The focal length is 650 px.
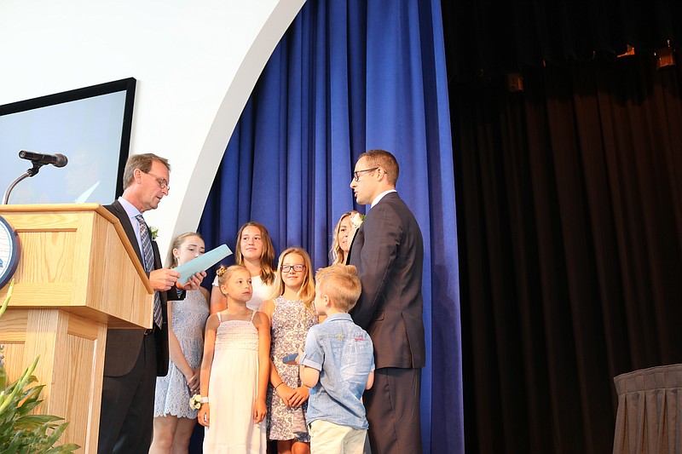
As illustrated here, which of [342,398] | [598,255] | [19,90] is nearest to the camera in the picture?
[342,398]

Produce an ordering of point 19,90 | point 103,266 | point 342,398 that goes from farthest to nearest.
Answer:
point 19,90 → point 342,398 → point 103,266

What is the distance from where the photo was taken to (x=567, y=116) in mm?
4285

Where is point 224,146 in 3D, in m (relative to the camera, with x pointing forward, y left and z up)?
(4.12, 0.73, 0.51)

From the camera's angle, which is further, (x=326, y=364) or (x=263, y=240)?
(x=263, y=240)

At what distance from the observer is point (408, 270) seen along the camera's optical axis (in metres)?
2.98

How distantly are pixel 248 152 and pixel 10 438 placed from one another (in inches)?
137

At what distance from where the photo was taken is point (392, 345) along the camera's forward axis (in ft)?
9.20

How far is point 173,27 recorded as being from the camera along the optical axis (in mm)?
4328

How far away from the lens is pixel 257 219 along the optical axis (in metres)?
4.36

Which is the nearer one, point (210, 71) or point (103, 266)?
point (103, 266)

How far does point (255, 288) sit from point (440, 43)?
1.88m

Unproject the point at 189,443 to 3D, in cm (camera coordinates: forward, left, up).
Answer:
(405, 94, -134)

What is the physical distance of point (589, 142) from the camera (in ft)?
13.7

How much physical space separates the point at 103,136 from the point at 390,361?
2.57 meters

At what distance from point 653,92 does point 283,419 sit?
9.90 feet

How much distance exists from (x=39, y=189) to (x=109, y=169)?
0.58 metres

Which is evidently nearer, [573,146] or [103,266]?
[103,266]

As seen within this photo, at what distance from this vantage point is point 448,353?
143 inches

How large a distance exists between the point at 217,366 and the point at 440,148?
1801mm

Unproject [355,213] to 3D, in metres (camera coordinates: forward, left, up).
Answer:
(3.73, -0.09, 0.08)

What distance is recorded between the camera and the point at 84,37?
4.60 m

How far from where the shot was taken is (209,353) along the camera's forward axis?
3557 mm
